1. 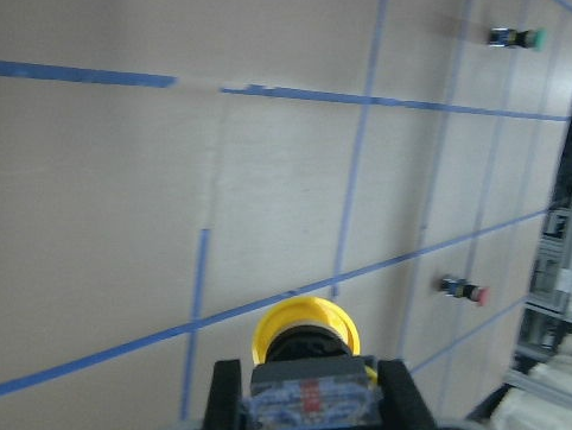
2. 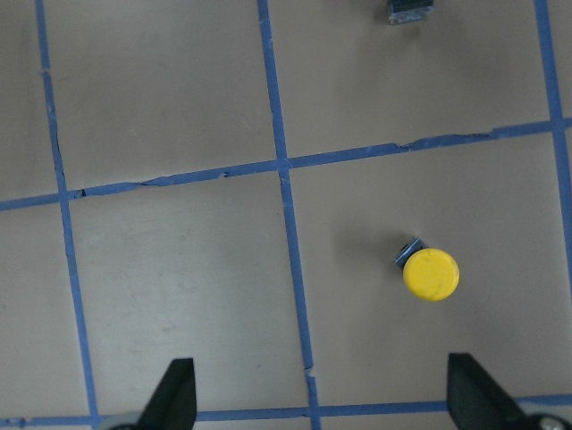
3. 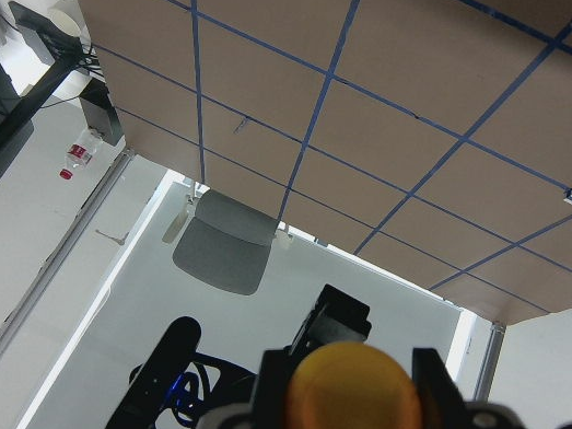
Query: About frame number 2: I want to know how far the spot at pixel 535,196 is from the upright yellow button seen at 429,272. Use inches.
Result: About 5.3 inches
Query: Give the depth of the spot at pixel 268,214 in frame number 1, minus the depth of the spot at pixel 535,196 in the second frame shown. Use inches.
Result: 9.8 inches
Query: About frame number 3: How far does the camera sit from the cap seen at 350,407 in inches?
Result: About 5.5 inches
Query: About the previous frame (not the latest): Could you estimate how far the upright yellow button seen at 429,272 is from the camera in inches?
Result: About 12.0 inches
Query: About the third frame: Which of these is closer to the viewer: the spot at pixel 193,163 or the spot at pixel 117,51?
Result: The spot at pixel 117,51
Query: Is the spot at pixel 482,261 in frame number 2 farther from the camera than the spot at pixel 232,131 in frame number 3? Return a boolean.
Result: False
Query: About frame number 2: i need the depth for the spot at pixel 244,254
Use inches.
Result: About 16.0 inches
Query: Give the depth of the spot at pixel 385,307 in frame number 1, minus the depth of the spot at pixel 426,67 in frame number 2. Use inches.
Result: 20.2 inches
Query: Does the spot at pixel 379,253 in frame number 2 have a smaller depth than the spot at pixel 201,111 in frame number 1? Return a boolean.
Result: True
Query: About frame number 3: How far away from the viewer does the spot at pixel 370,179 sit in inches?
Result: About 41.2 inches
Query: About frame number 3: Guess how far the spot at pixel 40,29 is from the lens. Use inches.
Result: About 47.5 inches
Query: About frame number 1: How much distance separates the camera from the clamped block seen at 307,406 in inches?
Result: About 5.3 inches
